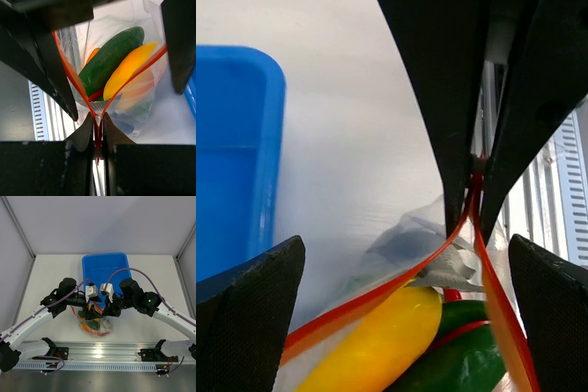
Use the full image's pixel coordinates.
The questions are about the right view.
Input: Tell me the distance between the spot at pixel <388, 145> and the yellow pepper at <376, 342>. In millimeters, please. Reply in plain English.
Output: The straight-line distance between the spot at pixel <388, 145> and the yellow pepper at <376, 342> is 285 mm.
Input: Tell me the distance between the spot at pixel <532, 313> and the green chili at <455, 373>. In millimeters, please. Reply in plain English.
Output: The straight-line distance between the spot at pixel <532, 313> and the green chili at <455, 373> is 90 mm.
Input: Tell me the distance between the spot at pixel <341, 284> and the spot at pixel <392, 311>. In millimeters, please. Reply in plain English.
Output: The straight-line distance between the spot at pixel <341, 284> and the spot at pixel <392, 311> is 177 mm.
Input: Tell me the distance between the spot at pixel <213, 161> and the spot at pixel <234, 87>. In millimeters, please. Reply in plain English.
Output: The straight-line distance between the spot at pixel <213, 161> and the spot at pixel <234, 87> is 107 mm.
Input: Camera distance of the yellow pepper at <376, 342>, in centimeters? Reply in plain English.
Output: The yellow pepper at <376, 342> has a depth from the camera of 18.6 cm.
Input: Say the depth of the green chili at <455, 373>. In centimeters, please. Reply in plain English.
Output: The estimated depth of the green chili at <455, 373> from the camera is 18.9 cm.
